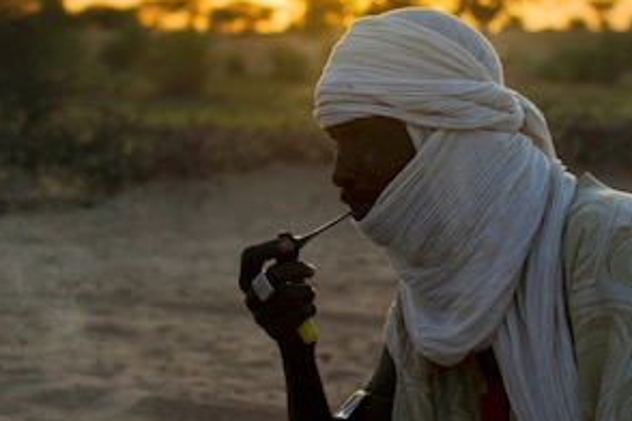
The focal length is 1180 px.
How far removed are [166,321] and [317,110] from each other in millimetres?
5609

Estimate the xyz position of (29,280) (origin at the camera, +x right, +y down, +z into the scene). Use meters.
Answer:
(-2.18, 0.53, 9.06)

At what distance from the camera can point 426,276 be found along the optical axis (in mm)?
2220

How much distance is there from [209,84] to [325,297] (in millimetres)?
24411

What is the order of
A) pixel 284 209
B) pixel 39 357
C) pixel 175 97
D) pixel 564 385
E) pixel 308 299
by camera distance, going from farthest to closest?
1. pixel 175 97
2. pixel 284 209
3. pixel 39 357
4. pixel 308 299
5. pixel 564 385

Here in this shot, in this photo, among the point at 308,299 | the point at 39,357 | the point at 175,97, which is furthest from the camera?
the point at 175,97

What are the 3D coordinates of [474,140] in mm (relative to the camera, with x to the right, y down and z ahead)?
(293, -130, 2170)

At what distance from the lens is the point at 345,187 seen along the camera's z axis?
89.5 inches

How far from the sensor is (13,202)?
37.8ft

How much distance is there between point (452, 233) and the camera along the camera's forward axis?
2.14m

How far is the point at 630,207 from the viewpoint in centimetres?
205

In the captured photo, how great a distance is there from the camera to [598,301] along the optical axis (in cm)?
198

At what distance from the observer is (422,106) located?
2161mm

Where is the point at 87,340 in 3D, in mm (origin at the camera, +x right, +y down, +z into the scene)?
(-1371, 778, 7142)

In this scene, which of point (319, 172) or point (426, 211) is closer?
point (426, 211)

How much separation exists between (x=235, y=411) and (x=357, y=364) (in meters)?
1.16

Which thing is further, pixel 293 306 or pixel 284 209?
pixel 284 209

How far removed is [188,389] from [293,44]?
37754 millimetres

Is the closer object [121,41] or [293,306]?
[293,306]

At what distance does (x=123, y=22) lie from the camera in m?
38.1

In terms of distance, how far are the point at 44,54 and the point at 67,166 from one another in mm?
2349

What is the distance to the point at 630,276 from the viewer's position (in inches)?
77.5

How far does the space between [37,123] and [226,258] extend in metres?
3.96
